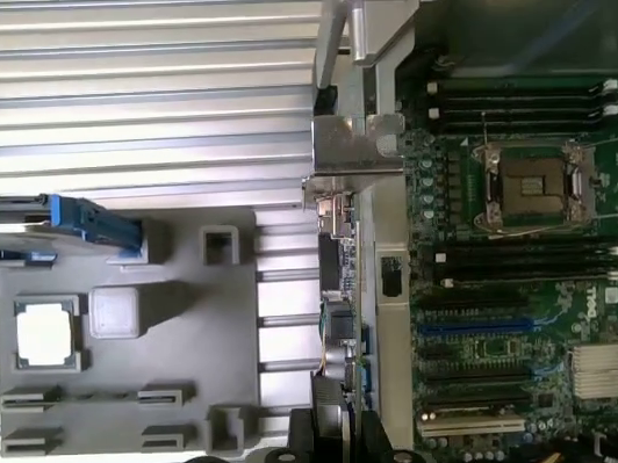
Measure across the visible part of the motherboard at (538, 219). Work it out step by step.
Real size ≈ 30.4 cm
Edge pixels: (535, 79), (544, 441)
Size in the image = √((544 - 535)² + (441 - 79)²) = 362 px
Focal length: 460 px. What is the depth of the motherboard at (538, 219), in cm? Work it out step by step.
Depth = focal length × real size / size in the image = 460 × 30.4 / 362 = 38.6 cm
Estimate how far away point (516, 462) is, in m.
0.375
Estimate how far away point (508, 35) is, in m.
0.314
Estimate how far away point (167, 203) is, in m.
0.394
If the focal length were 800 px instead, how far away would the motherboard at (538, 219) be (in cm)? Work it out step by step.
Depth = focal length × real size / size in the image = 800 × 30.4 / 362 = 67.2 cm
